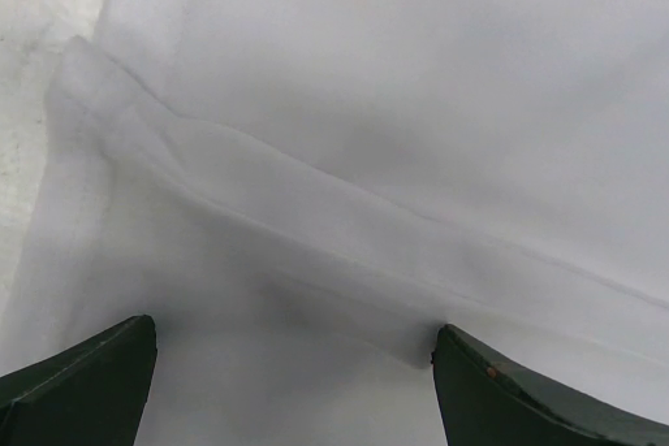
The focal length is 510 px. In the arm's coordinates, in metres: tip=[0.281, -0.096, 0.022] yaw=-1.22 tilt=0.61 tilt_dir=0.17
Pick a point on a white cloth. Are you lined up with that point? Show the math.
White cloth: at (316, 156)
Going straight down, the gripper lands at: (290, 320)
Offset right in the image ≈ 0.008 m
Offset up in the image ≈ 0.050 m
Image right, in the arm's axes = (cos(yaw), sin(yaw)) = (cos(-1.22), sin(-1.22)) = (0.344, -0.939)
Image up, in the arm's axes = (-sin(yaw), cos(yaw)) = (0.939, 0.344)
Move = offset right × image right + offset up × image up = 0.008 × (0.344, -0.939) + 0.050 × (0.939, 0.344) = (0.050, 0.010) m
Goal = tip + move = (0.281, -0.096) + (0.050, 0.010) = (0.331, -0.086) m
Length of the move = √(0.050² + 0.010²) = 0.051 m
Lined up (within 0.02 m)? 0.051 ≥ 0.02, so no
